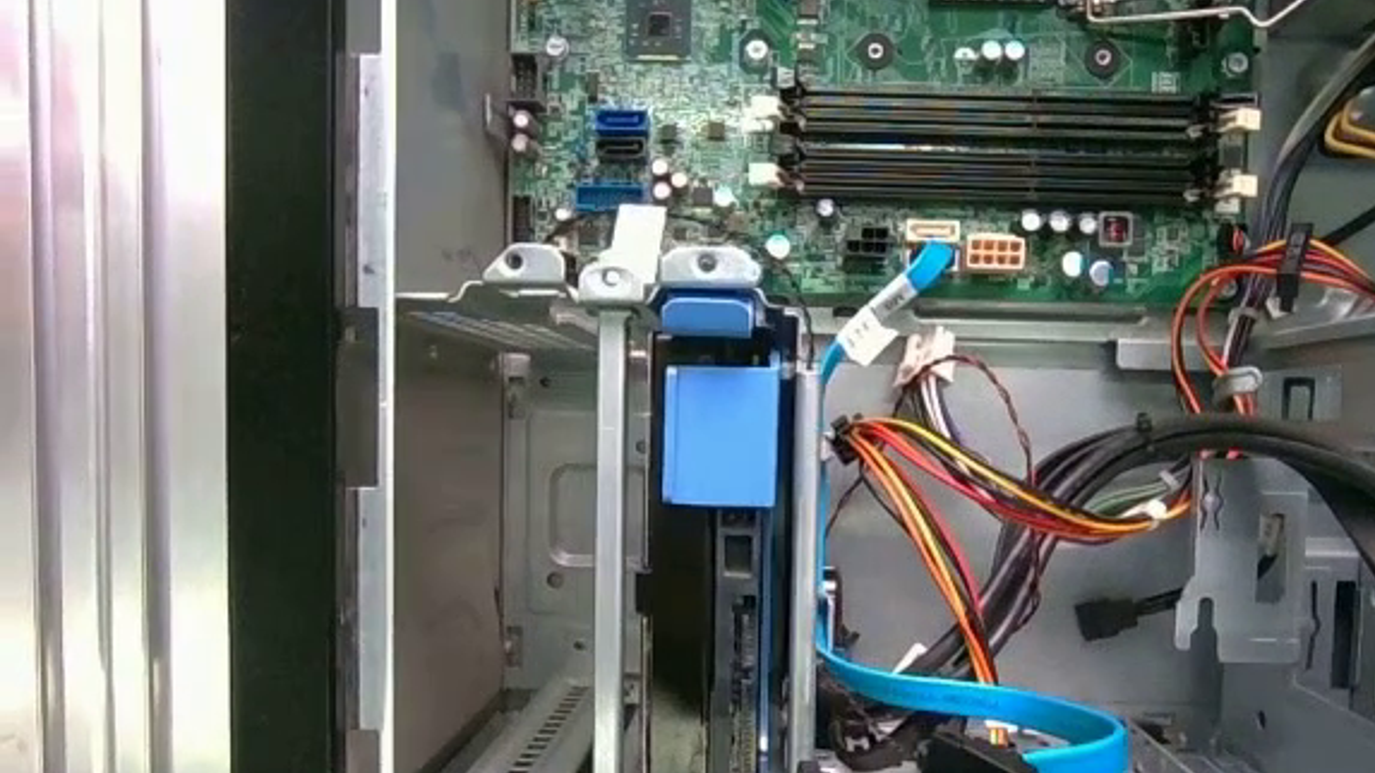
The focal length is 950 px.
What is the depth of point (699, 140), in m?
0.316
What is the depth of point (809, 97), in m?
0.309
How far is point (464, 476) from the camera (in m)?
0.291
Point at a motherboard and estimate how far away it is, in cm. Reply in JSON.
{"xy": [845, 75], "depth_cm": 31.5}
